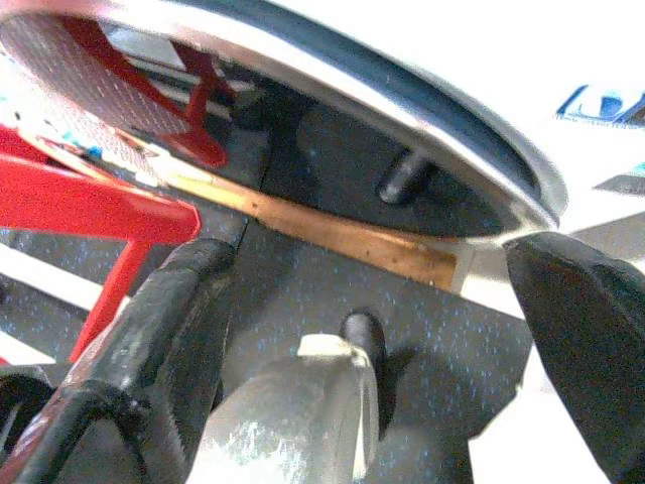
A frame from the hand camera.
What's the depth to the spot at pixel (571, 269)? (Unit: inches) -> About 3.0 inches
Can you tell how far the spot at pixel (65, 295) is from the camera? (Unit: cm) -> About 73.0 centimeters
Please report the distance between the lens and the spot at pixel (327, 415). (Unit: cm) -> About 19.1 centimeters
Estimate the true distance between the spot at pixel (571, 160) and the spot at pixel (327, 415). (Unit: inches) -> About 6.7 inches
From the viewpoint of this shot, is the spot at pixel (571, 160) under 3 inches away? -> No
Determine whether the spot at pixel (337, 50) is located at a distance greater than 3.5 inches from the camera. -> Yes
